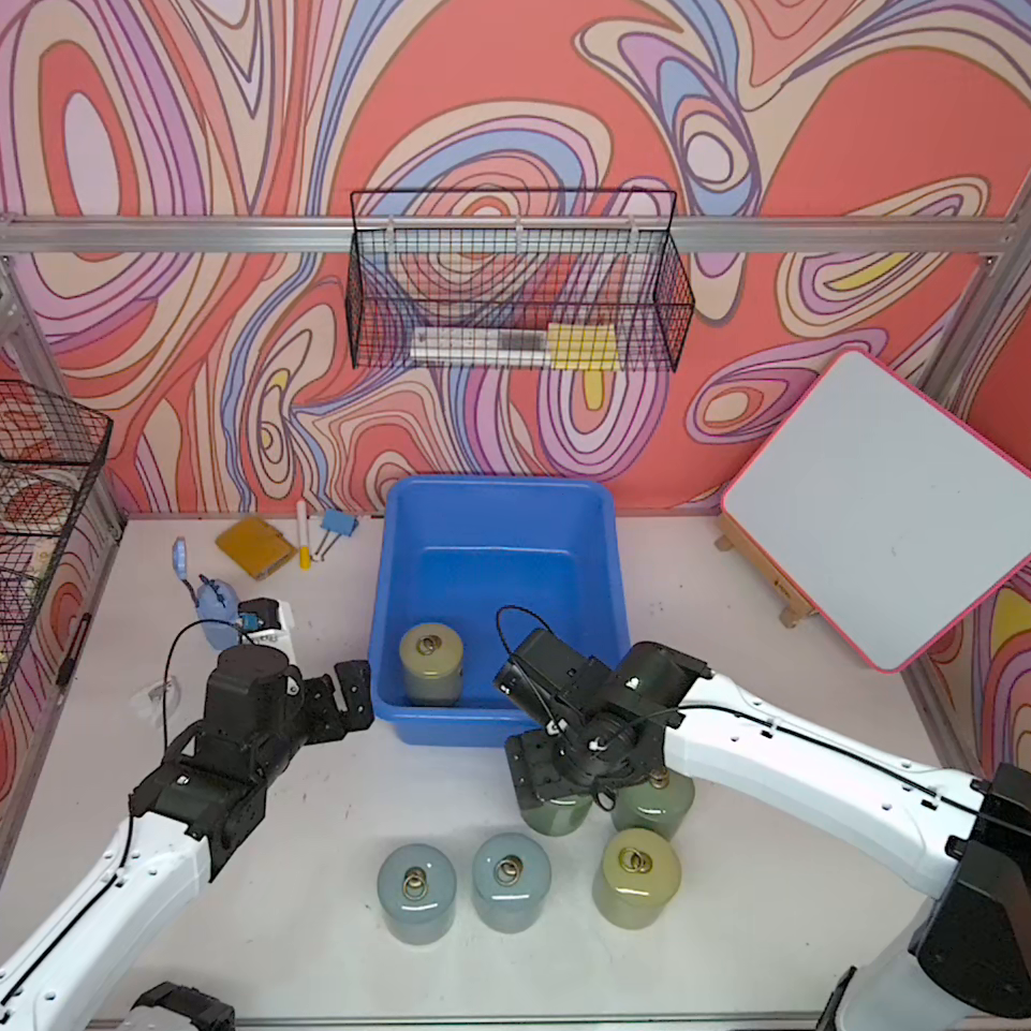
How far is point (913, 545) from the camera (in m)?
0.97
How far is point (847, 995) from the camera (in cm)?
66.7
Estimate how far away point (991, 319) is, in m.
0.97
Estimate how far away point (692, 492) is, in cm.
124.2
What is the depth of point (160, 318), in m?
1.01
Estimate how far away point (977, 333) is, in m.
0.99
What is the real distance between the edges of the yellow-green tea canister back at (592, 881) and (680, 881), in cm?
8.8
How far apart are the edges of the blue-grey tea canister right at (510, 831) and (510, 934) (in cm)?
11.9
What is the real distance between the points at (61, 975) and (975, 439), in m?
1.03
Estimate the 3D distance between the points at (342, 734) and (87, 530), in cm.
69.7
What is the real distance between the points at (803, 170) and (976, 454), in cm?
37.9
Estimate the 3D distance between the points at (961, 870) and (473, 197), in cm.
81.3
